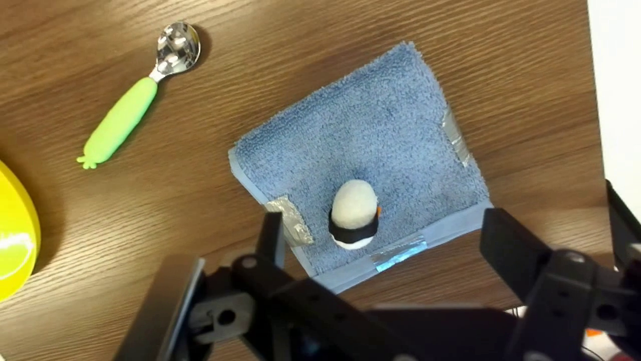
> After a quarter turn clockwise of the image, which of the green-handled spoon seen at (179,41) or the plush toy seen at (354,211) lies closer to the right edge?
The green-handled spoon.
> If you counted objects on each side of the photo's vertical midline, which side's count, left or right, would include the green-handled spoon seen at (179,41)?
Left.
> Moving the green-handled spoon seen at (179,41) away from the photo's centre by pulling: which side is the puller on, right or left?
Left.
> Would cropping away the right half of this picture keep the part of the yellow plate seen at (18,217) in view?
Yes.
> Is a small leftward camera yaw a good way to centre the yellow plate seen at (18,217)?
Yes.
